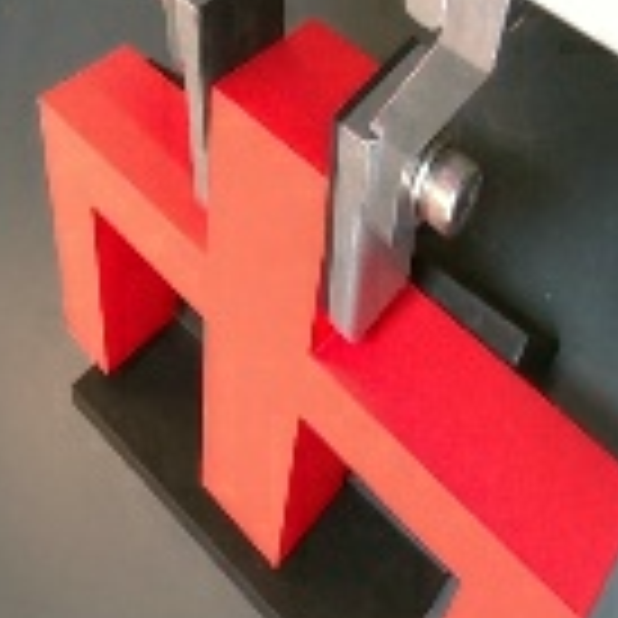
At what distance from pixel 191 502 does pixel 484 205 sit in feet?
0.349

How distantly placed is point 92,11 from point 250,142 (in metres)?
0.172

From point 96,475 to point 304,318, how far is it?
160mm

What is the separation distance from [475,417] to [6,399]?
222 mm

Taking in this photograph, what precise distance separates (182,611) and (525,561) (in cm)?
15.5

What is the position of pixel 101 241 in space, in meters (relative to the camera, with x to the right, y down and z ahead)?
(-0.056, -0.014, 0.187)

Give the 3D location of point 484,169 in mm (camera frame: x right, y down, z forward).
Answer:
(49, -29, 206)

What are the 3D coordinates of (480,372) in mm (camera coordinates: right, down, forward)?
(35, 10, 148)

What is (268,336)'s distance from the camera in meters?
0.149

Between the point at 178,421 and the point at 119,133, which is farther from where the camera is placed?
the point at 178,421

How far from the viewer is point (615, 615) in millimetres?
186

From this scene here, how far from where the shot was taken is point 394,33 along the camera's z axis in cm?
22.0

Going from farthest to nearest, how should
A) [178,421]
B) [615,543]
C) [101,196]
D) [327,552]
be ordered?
1. [178,421]
2. [327,552]
3. [101,196]
4. [615,543]

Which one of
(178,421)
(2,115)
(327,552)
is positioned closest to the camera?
(327,552)

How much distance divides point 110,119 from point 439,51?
0.311 ft

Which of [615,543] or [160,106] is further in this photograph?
[160,106]

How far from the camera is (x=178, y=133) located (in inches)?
6.92

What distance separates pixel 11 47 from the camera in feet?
0.971

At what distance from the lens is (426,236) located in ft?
0.702

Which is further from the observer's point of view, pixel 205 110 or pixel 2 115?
pixel 2 115

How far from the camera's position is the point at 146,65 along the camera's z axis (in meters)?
0.193

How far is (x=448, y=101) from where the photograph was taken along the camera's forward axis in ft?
0.386

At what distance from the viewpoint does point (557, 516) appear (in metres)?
0.133
